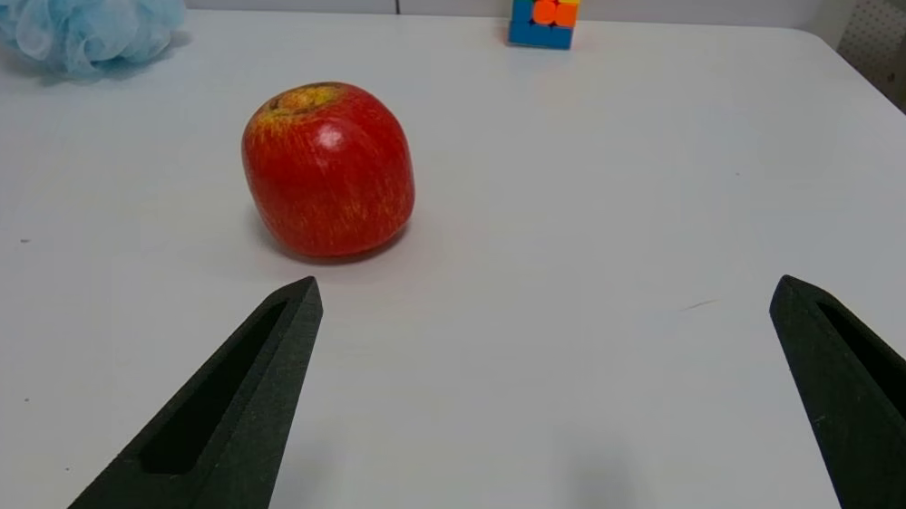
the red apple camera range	24.9 centimetres
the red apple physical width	7.3 centimetres
